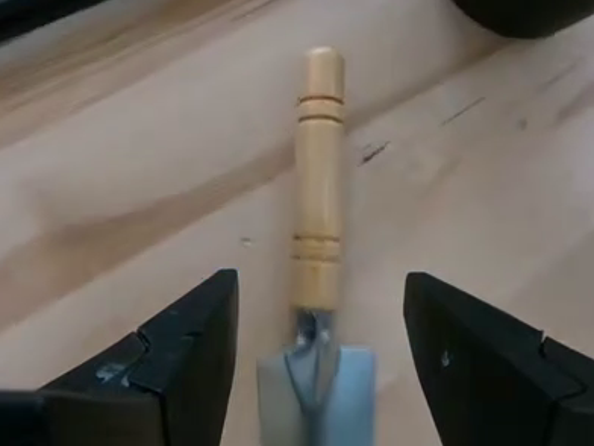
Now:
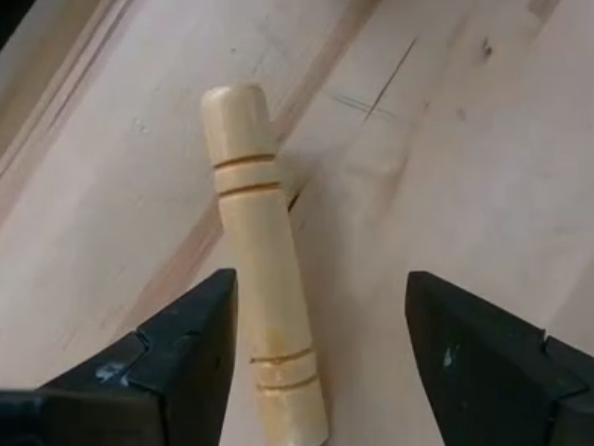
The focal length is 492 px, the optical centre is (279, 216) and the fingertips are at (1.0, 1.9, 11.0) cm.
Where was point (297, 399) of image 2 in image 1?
[331, 271]
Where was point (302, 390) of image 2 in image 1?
[339, 268]
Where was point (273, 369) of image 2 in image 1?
[315, 245]
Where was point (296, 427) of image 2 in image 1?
[325, 290]
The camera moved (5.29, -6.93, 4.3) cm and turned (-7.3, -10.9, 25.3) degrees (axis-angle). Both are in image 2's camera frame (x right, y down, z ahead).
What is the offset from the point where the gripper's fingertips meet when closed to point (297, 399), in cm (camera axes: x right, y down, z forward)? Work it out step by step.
Match in image 1: (331, 271)
Lens distortion: small
Without the rotation = (331, 271) rotated by (7.3, 10.9, -25.3) degrees = (431, 161)
Shift in y = 161 - 399 = -238 px
Pixels from centre = 161 - 216 = -55 px
Depth = (focal length * move down - pixels from centre * move ahead) / shift = (492 * (-6.93) - (-55) * 4.3) / (-238) = (-3409.56 - (-236.5)) / (-238) = -3173.06 / (-238) = 13.3 cm
Right of the camera = (x - centre x) * depth / focal length = (297 - 279) * 13.3 / 492 = 0.5 cm
Down from the camera = (y - centre y) * depth / focal length = (399 - 216) * 13.3 / 492 = 4.9 cm
Offset = (right, down, depth) - fingertips = (0.5, 4.9, 13.3) - (1.0, 1.9, 11.0) = (-0.5, 3.0, 2.3) cm
Between the fingers? no
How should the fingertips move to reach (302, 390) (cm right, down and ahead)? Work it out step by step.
Match in image 1: (339, 268)
Lens distortion: small
Without the rotation = (339, 268) rotated by (7.3, 10.9, -25.3) degrees = (438, 155)
Shift in y = 155 - 390 = -235 px
Pixels from centre = 155 - 216 = -61 px
Depth = (focal length * move down - pixels from centre * move ahead) / shift = (492 * (-6.93) - (-61) * 4.3) / (-235) = (-3409.56 - (-262.3)) / (-235) = -3147.26 / (-235) = 13.4 cm
Right of the camera = (x - centre x) * depth / focal length = (302 - 279) * 13.4 / 492 = 0.6 cm
Down from the camera = (y - centre y) * depth / focal length = (390 - 216) * 13.4 / 492 = 4.7 cm
Offset = (right, down, depth) - fingertips = (0.6, 4.7, 13.4) - (1.0, 1.9, 11.0) = (-0.4, 2.8, 2.4) cm
Between the fingers? no
